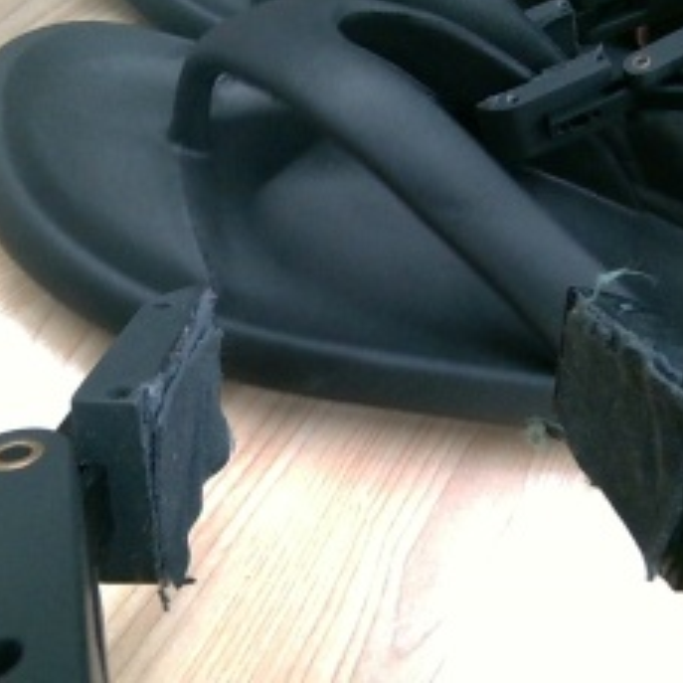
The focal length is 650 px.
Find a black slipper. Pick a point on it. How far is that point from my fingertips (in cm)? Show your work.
Where the fingertips would meet: pixel (383, 336), depth: about 11.2 cm
Black slipper: pixel (389, 255), depth: about 18.1 cm
Forward = object depth - fingertip depth = 18.1 - 11.2 = 6.9 cm
Right of the fingertips: about 0.8 cm
Down from the fingertips: about -2.2 cm
Distance = sqrt(forward^2 + right^2 + down^2) = sqrt(6.9^2 + 0.8^2 + (-2.2)^2) = 7.3 cm
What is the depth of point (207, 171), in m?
0.18
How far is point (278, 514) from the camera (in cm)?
16.8
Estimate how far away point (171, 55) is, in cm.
19.9
